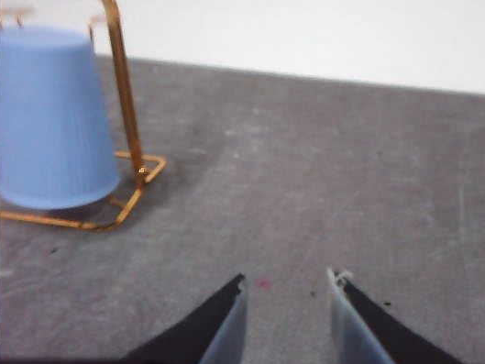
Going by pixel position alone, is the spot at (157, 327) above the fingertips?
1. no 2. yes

1

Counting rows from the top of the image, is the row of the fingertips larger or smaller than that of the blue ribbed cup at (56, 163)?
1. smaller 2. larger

2

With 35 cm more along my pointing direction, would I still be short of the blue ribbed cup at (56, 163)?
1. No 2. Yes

1

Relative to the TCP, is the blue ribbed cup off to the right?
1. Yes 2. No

2

